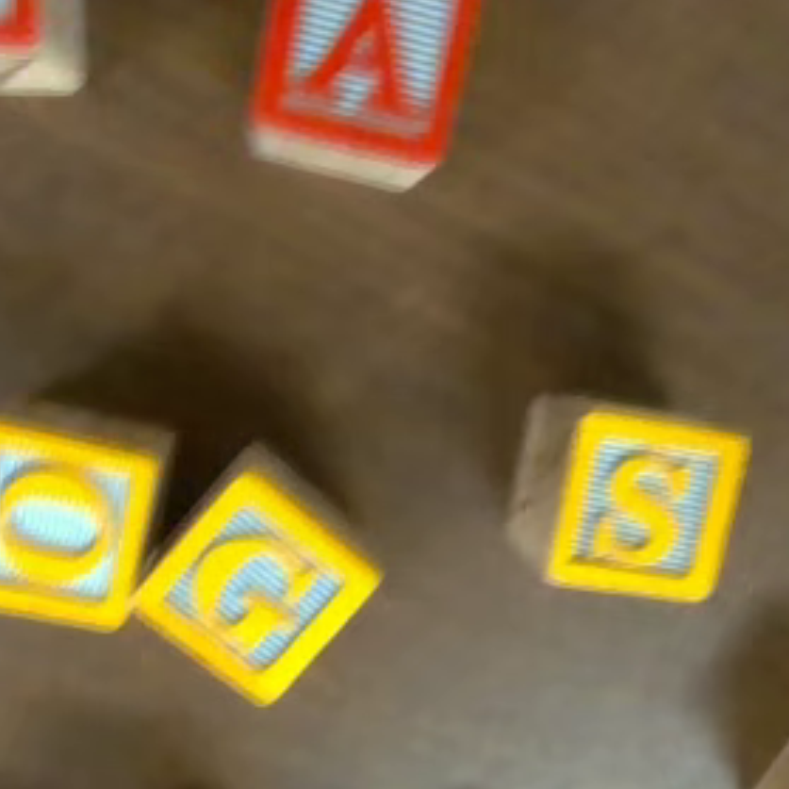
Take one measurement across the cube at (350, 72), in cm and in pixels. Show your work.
Real size ≈ 3.1 cm
Opposite edges: (261, 59), (460, 89)
Apparent size = √((460 − 261)² + (89 − 59)²) = 201 px
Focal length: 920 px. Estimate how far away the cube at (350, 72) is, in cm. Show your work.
Depth = focal length × real size ÷ apparent size = 920 × 3.1 ÷ 201 = 14.2 cm
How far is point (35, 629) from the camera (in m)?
0.18
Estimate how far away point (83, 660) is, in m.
0.19
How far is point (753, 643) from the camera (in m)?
0.20
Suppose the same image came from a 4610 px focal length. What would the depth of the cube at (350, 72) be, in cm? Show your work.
Depth = focal length × real size ÷ apparent size = 4610 × 3.1 ÷ 201 = 71.1 cm
